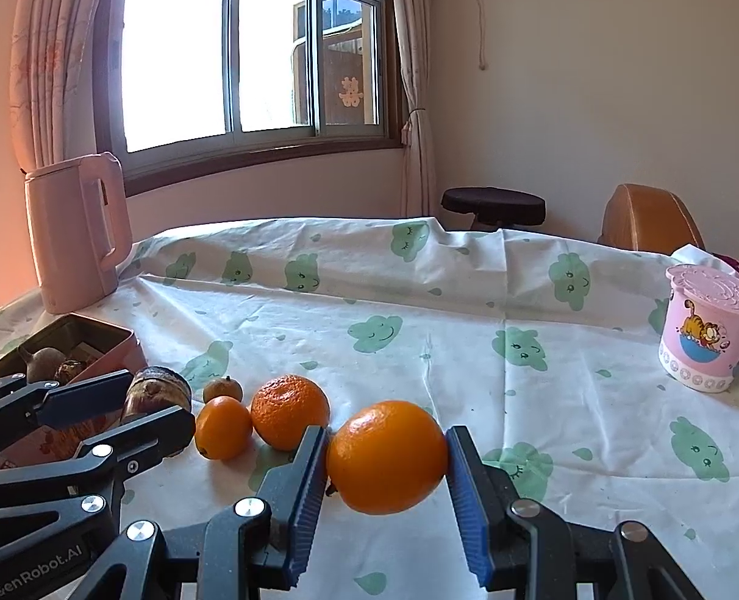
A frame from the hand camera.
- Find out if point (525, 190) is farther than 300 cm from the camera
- no
